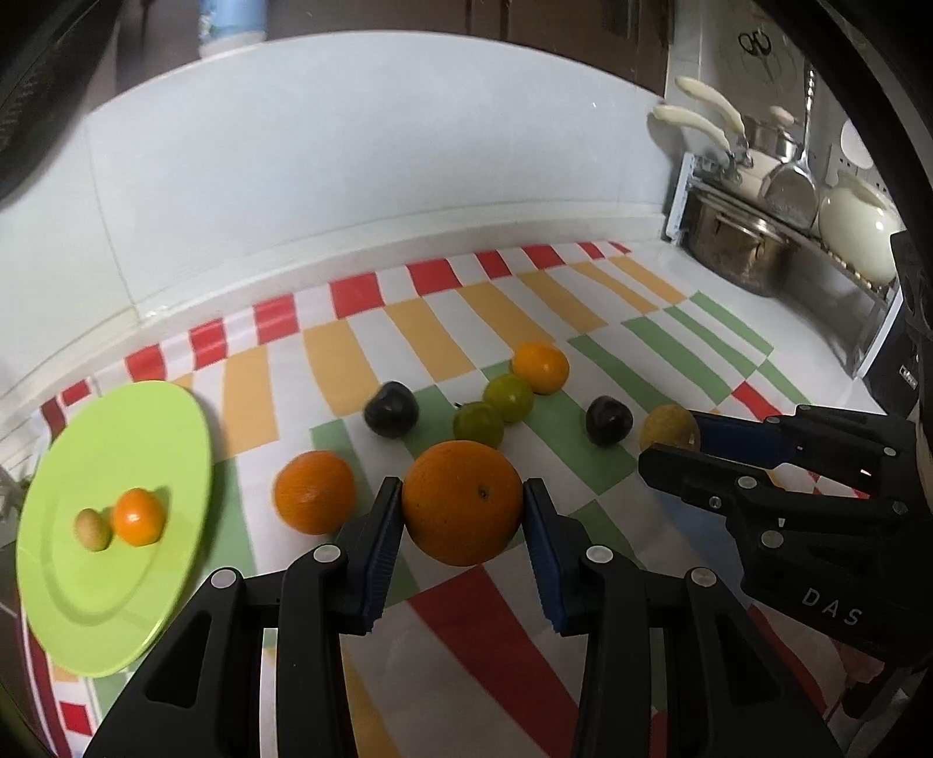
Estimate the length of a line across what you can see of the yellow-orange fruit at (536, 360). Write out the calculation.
True size ≈ 3.6 cm
Edges: (521, 346), (563, 386)
Size in pixels = √((563 - 521)² + (386 - 346)²) = 58 px
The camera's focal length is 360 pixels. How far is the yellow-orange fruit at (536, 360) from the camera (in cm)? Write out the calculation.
Distance = focal length · true size / size in pixels = 360 · 3.6 / 58 = 22.3 cm
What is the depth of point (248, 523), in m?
0.154
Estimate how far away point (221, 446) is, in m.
0.186
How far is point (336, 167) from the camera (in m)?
0.241
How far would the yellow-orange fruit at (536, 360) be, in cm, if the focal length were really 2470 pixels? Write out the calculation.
Distance = focal length · true size / size in pixels = 2470 · 3.6 / 58 = 153.3 cm
